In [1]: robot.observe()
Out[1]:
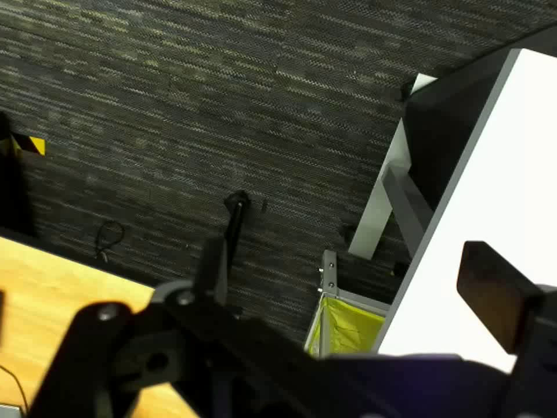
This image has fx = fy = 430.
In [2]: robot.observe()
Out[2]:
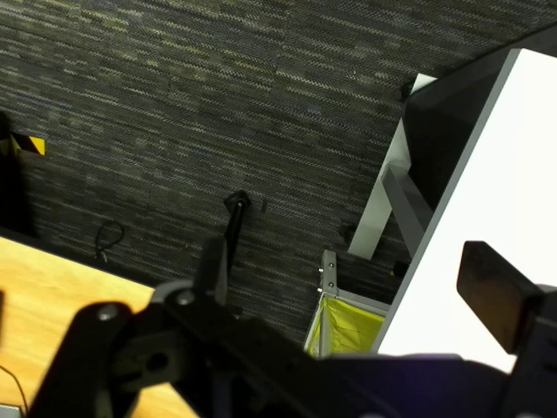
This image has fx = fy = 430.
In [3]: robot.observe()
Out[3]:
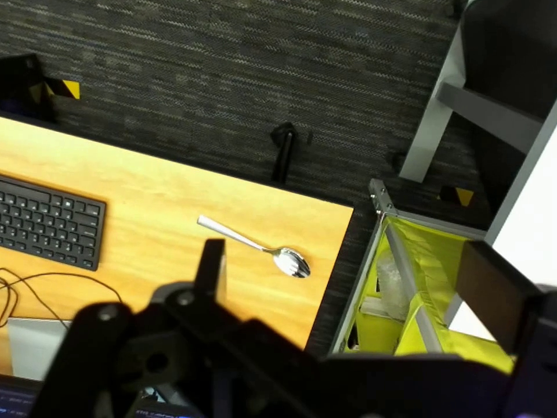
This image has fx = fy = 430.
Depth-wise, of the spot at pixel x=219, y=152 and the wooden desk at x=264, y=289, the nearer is the wooden desk at x=264, y=289.
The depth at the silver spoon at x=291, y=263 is 67.4 centimetres.
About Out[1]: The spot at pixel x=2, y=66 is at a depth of 138.5 centimetres.
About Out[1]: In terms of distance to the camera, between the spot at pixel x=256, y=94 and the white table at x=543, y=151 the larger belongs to the spot at pixel x=256, y=94.
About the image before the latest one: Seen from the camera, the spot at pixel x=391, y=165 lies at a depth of 121.7 centimetres.
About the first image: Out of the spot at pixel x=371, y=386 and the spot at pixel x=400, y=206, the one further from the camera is the spot at pixel x=400, y=206.
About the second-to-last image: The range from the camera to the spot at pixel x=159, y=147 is 140.0 centimetres.
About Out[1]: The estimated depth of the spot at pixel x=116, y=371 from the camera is 9.1 centimetres.
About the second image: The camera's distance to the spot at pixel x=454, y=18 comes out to 114.9 centimetres.
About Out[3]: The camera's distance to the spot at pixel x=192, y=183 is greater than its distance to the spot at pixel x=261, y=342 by 54.9 centimetres.
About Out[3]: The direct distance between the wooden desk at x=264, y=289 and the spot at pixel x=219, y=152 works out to 84.3 centimetres.
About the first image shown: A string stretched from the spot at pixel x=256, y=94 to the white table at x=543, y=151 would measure 93.0 centimetres.
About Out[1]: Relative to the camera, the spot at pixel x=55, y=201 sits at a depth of 153.7 centimetres.
